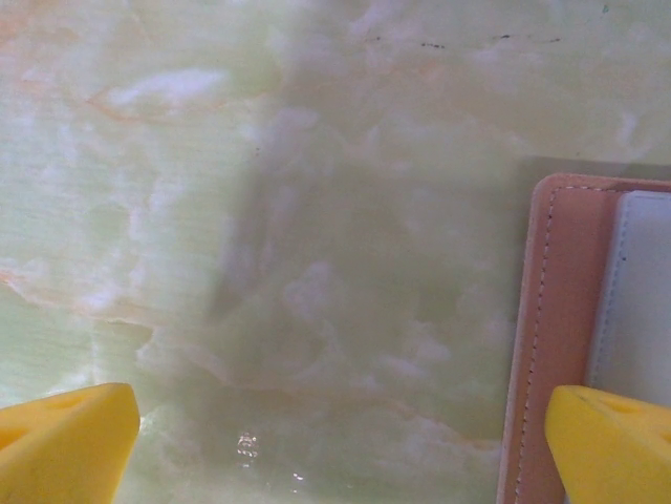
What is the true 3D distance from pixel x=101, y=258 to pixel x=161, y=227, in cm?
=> 1.8
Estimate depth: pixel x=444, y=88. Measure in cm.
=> 9.9
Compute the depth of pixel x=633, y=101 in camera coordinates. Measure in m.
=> 0.096
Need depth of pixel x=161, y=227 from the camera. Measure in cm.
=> 10.4
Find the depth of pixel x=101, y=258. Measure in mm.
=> 105
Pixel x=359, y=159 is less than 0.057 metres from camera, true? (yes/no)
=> No
